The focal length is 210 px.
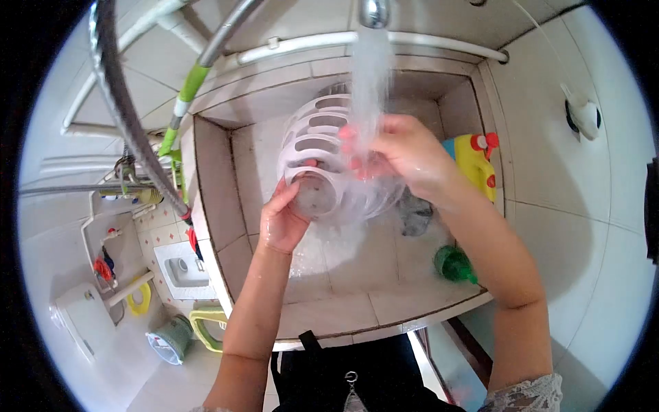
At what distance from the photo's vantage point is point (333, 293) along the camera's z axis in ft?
1.884

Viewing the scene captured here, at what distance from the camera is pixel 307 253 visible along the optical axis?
55.6 cm

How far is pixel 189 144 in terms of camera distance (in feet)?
1.088

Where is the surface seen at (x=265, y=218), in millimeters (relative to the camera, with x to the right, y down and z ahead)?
(-103, 9, 279)

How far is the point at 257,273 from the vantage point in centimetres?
27.7

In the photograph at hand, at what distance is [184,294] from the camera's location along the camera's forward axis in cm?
104.3

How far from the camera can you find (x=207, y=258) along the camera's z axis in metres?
0.369

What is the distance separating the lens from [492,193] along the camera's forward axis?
32.4cm

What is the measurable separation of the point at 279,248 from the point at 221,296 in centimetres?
23.0

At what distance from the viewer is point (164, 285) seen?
103.3cm

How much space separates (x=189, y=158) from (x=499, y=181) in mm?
670

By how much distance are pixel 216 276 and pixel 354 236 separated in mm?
355

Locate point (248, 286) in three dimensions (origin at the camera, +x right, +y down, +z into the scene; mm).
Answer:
(-134, 109, 272)

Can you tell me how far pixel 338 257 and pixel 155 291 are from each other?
151.5 cm

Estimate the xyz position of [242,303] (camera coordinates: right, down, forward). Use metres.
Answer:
(-0.142, 0.132, 0.260)

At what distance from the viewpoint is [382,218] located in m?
0.548
